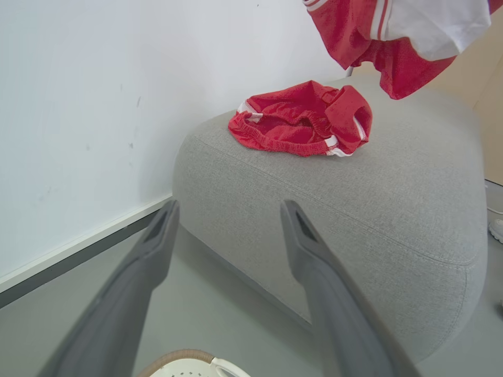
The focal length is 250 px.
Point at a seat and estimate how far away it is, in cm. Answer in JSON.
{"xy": [364, 209], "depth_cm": 35.9}
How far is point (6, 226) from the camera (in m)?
0.45
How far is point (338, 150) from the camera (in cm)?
40.4
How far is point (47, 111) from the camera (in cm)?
42.0
